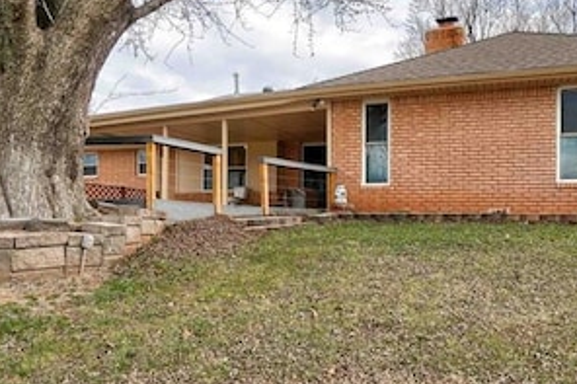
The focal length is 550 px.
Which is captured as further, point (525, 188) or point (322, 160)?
point (322, 160)

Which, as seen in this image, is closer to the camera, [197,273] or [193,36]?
[197,273]

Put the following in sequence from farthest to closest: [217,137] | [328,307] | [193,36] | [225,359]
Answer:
1. [217,137]
2. [193,36]
3. [328,307]
4. [225,359]

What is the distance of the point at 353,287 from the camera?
4.94 m

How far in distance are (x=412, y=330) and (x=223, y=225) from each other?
4600 millimetres

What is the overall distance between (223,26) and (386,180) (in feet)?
14.1

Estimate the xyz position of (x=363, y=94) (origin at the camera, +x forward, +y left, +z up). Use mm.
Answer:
(10725, -1474, 1923)

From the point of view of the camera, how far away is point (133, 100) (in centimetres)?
1400

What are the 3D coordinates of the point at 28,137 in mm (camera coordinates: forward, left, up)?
(5673, 2697, 570)

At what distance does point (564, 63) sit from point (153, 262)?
7.53 metres

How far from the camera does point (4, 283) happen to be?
16.3 ft

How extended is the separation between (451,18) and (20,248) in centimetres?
1184

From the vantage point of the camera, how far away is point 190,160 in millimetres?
15412

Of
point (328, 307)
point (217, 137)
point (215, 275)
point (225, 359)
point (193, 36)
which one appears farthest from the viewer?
point (217, 137)

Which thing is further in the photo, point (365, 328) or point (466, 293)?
point (466, 293)

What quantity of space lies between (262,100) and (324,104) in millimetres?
1394

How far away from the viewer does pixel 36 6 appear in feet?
19.0

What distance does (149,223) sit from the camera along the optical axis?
6.89 meters

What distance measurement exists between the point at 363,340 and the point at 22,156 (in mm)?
4075

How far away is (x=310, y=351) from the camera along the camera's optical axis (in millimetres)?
3486

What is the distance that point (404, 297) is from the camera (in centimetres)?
461

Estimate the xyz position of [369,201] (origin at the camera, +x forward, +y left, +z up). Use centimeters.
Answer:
(1081, -160, -18)

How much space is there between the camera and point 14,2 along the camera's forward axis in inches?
205
